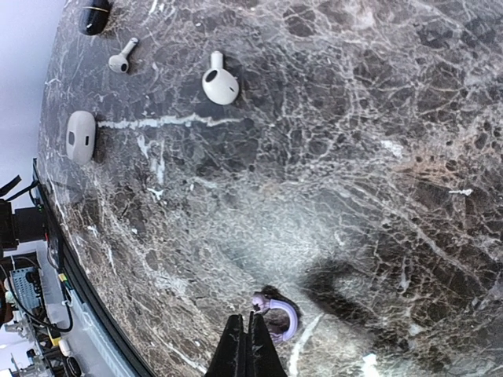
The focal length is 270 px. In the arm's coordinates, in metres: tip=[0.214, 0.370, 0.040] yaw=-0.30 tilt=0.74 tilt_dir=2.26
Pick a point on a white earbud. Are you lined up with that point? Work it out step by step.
White earbud: at (221, 86)
Going straight down, the gripper lands at: (282, 298)
Gap right in the image ≈ -0.024 m
Gap up in the image ≈ 0.096 m
Image right, in the arm's axes = (cos(yaw), sin(yaw)) = (cos(-0.30), sin(-0.30)) = (0.955, -0.296)
Image up, in the arm's axes = (-sin(yaw), cos(yaw)) = (0.296, 0.955)
Move = gap right × image right + gap up × image up = -0.024 × (0.955, -0.296) + 0.096 × (0.296, 0.955) = (0.005, 0.099) m
Goal = tip + move = (0.214, 0.370) + (0.005, 0.099) = (0.219, 0.469) m
Distance to move = √(0.005² + 0.099²) = 0.099 m
Lined up (within 0.02 m)? 0.099 ≥ 0.02, so no
